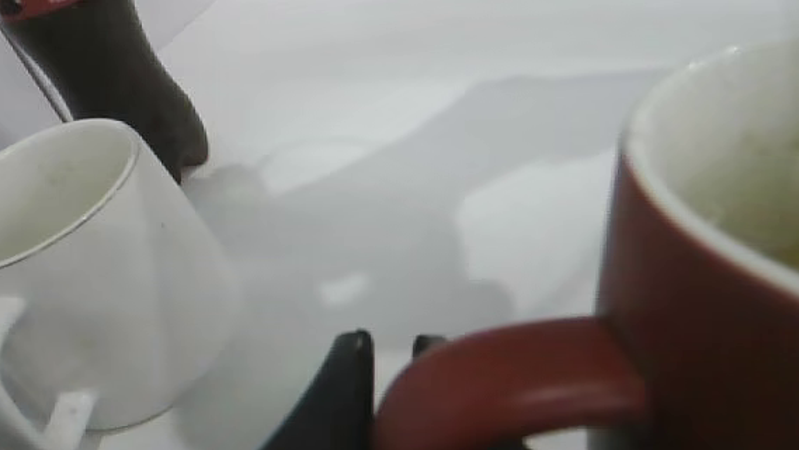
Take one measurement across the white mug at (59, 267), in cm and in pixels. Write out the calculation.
Actual span: about 12.0 cm
Edge pixels: (2, 152), (137, 422)
Span in pixels = sqrt((137 - 2)^2 + (422 - 152)^2) = 302 px
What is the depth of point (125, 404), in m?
0.26
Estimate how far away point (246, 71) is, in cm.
48.1
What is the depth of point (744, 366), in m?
0.06
